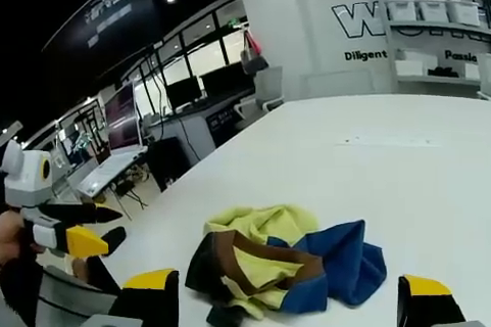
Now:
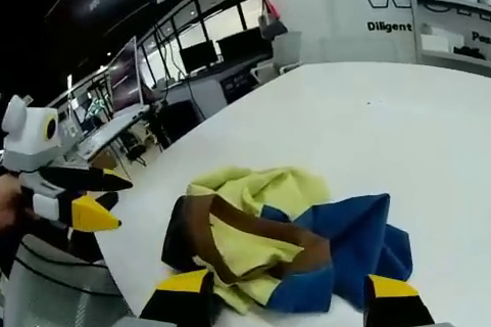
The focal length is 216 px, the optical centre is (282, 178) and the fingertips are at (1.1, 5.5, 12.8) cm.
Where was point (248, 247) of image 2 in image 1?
[262, 268]
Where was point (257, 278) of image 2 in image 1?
[270, 290]
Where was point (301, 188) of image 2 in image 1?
[295, 221]
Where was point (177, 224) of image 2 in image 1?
[205, 254]
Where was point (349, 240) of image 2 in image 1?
[336, 257]
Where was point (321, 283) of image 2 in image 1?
[318, 289]
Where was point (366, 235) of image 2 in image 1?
[348, 252]
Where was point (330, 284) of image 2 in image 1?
[325, 290]
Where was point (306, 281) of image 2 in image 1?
[307, 289]
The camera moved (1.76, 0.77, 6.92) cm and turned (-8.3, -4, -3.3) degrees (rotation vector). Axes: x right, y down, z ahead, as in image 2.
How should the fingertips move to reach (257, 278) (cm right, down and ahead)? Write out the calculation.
Match in image 1: (270, 290)
Lens distortion: too large to triangulate
Depth by eye ~ 17.2 cm
Right of the camera ~ -2.2 cm
Down from the camera ~ 8.7 cm
From the fingertips = (right, down, depth) - fingertips = (-2.2, 8.7, 17.2) - (1.1, 5.5, 12.8) = (-3.3, 3.2, 4.4) cm
Between the fingers? no
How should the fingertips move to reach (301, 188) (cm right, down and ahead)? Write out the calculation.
Match in image 1: (295, 221)
Lens distortion: small
Without the rotation = (295, 221) rotated by (8.3, 4, 3.3) degrees = (308, 190)
Shift in x = 308 - 301 = 7 px, too small to triangulate
Depth by eye ~ 26.7 cm
Right of the camera = (x - centre x) * depth / focal length = (301 - 282) * 26.7 / 216 = 2.3 cm
Down from the camera = (y - centre y) * depth / focal length = (188 - 178) * 26.7 / 216 = 1.2 cm
From the fingertips = (right, down, depth) - fingertips = (2.3, 1.2, 26.7) - (1.1, 5.5, 12.8) = (1.2, -4.3, 13.9) cm
Between the fingers? no
